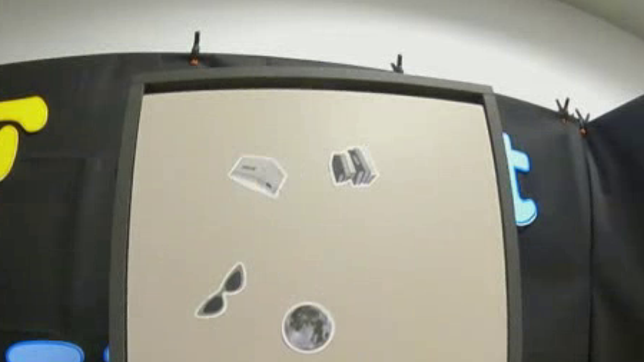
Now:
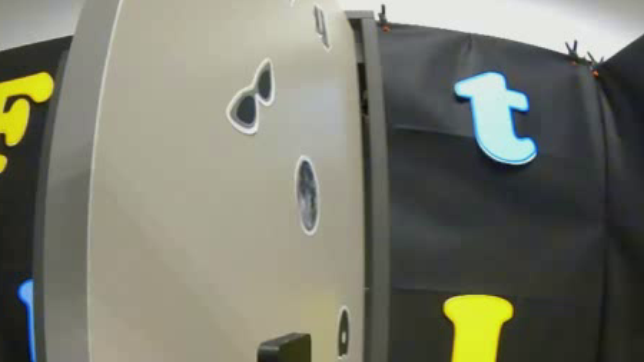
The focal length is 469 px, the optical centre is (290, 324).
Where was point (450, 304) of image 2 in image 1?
hidden
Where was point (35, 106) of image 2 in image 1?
[26, 136]
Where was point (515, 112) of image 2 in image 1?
[519, 173]
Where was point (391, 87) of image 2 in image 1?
hidden
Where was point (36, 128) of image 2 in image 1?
[25, 166]
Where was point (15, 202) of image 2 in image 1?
[0, 249]
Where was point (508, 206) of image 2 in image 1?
hidden
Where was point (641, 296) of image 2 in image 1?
[623, 343]
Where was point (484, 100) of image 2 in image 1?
hidden
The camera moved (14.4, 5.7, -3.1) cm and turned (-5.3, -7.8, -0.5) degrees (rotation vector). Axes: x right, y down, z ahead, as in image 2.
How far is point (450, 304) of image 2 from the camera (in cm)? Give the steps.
Same point in image 1: hidden, so can't triangulate
Depth ~ 102.7 cm
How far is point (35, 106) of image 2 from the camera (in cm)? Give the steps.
Same point in image 1: (26, 136)
Lens distortion: too large to triangulate
Depth ~ 85.2 cm
